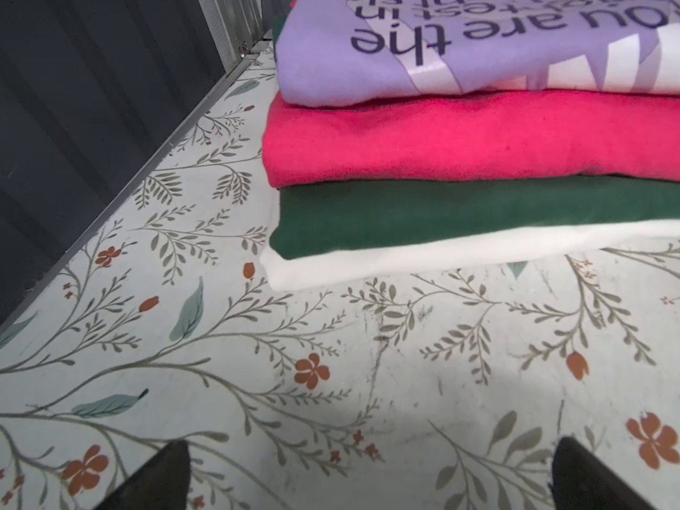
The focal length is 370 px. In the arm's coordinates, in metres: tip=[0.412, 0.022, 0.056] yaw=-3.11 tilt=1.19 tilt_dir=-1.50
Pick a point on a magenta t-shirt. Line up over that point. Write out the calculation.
Magenta t-shirt: at (524, 141)
Spot straight below the gripper: (377, 495)
Gap right in the image ≈ 0.061 m
Gap up in the image ≈ 0.092 m
Image right, in the arm's axes = (cos(yaw), sin(yaw)) = (cos(-3.11), sin(-3.11)) = (-1.000, -0.032)
Image up, in the arm's axes = (-sin(yaw), cos(yaw)) = (0.032, -1.000)
Move = gap right · image right + gap up · image up = 0.061 · (-1.000, -0.032) + 0.092 · (0.032, -1.000) = (-0.058, -0.094) m
Target = tip + move = (0.412, 0.022) + (-0.058, -0.094) = (0.354, -0.072) m
Length of the move = √((-0.058)² + (-0.094)²) = 0.110 m
Lined up already (within 0.02 m)? 0.110 ≥ 0.02, so no
